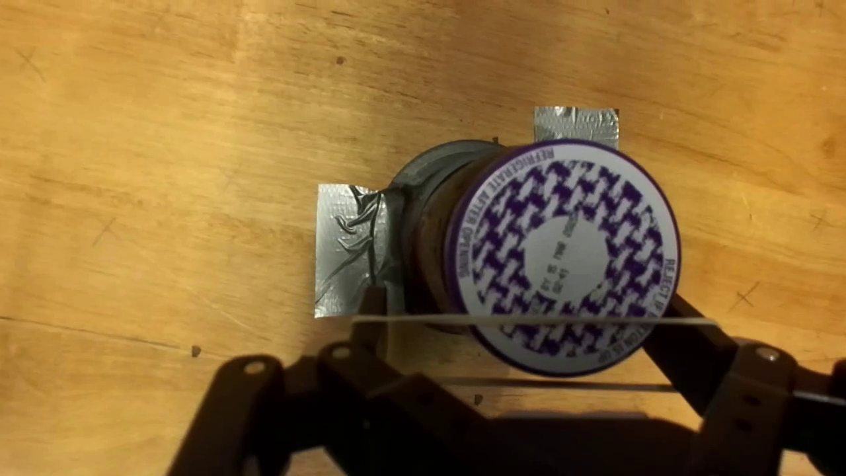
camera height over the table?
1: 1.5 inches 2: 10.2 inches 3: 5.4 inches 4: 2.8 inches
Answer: 2
